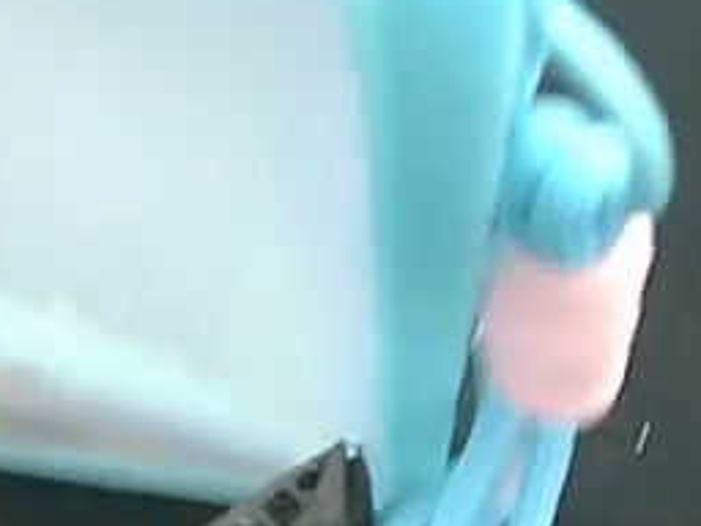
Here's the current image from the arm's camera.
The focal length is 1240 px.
- lens-to-spot at pixel (173, 491) distance: 25.2 cm
- the spot at pixel (584, 494) camera distance: 27.4 cm
- d(the spot at pixel (171, 508), the spot at pixel (688, 387)): 12.2 cm
- the spot at pixel (171, 508) depth estimate: 25.9 cm
- the spot at pixel (173, 491) → the spot at pixel (584, 494) length: 9.1 cm
- estimated depth of the spot at pixel (688, 387): 28.8 cm
- the spot at pixel (6, 519) z-depth: 25.3 cm
